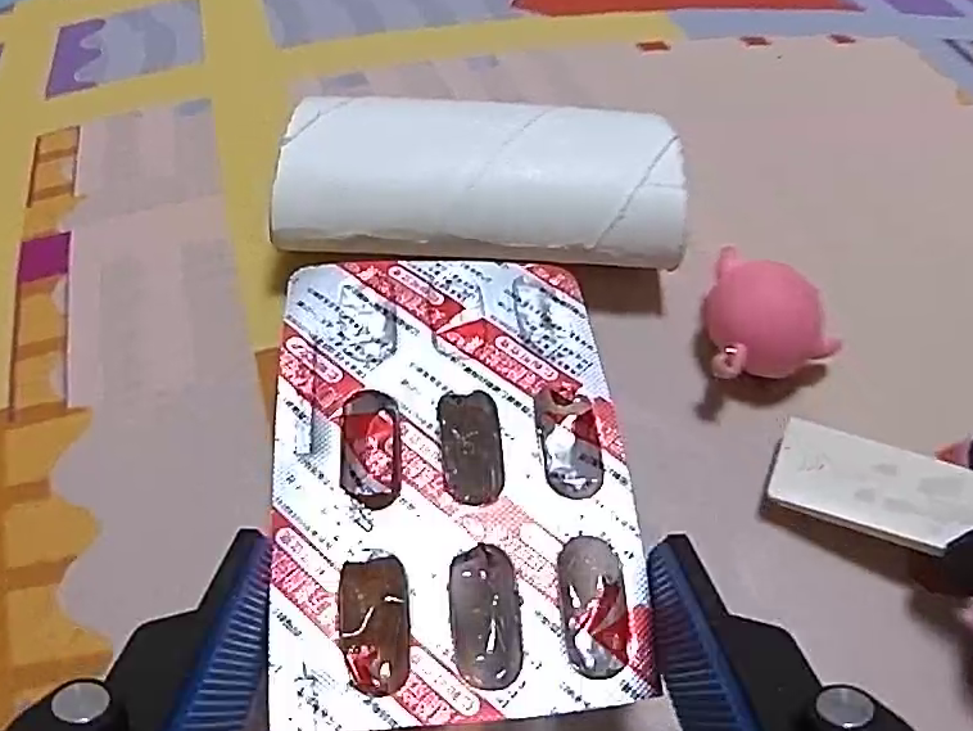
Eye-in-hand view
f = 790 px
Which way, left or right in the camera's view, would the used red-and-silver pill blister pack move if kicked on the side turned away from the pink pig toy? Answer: right
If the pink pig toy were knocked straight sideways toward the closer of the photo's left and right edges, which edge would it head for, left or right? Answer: right
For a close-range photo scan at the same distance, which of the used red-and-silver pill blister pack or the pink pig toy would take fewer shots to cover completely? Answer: the pink pig toy
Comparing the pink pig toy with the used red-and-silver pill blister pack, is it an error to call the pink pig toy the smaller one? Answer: no
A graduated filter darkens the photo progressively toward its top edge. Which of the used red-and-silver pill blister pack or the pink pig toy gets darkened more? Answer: the pink pig toy
